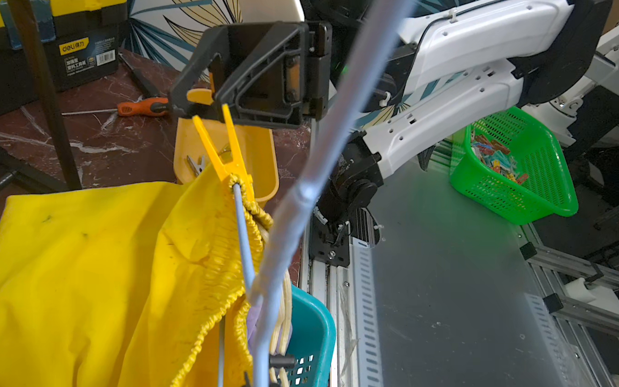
> What's the depth to the surface at <273, 50>? Reply in plain English.
The depth of the surface at <273, 50> is 0.204 metres.
> What's the depth to the surface at <589, 378>? Reply in plain English.
The depth of the surface at <589, 378> is 0.593 metres.
> What's the depth to the surface at <545, 89>? Reply in plain English.
The depth of the surface at <545, 89> is 0.449 metres.
> What's the depth to the surface at <407, 76>? Reply in plain English.
The depth of the surface at <407, 76> is 0.358 metres.
> What's the depth to the surface at <322, 228>? Reply in plain English.
The depth of the surface at <322, 228> is 0.545 metres.
> What's the depth to the surface at <84, 294>? Reply in plain English.
The depth of the surface at <84, 294> is 0.203 metres.
> how far is the surface at <322, 228> from the surface at <183, 91> in real life
Reply in plain English.
Going straight from the surface at <183, 91> to the surface at <322, 228> covers 0.383 metres.
> So how far is the surface at <589, 378> from the surface at <545, 89>? Reply in plain English.
Measured in 3D, the distance from the surface at <589, 378> to the surface at <545, 89> is 0.484 metres.
